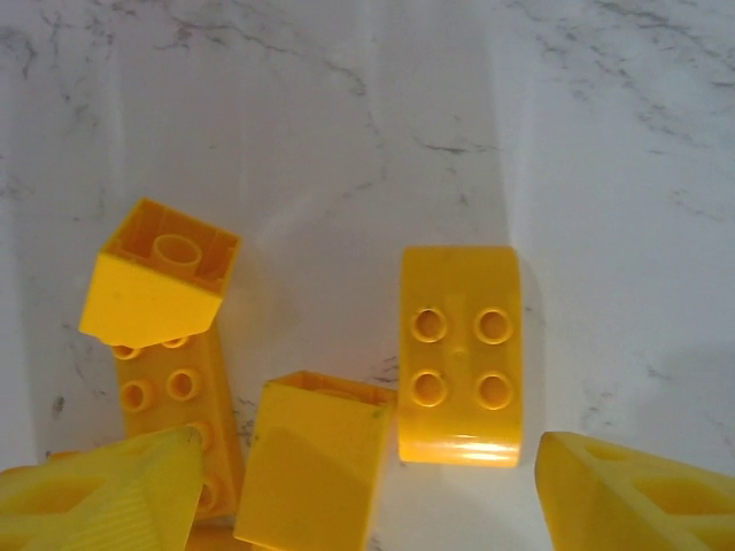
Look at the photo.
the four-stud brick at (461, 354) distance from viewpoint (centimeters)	11.6
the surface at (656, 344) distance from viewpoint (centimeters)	12.7
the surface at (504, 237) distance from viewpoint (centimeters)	13.7
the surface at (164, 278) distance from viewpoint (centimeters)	11.2
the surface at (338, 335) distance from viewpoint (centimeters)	14.1
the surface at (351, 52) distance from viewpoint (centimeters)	15.1
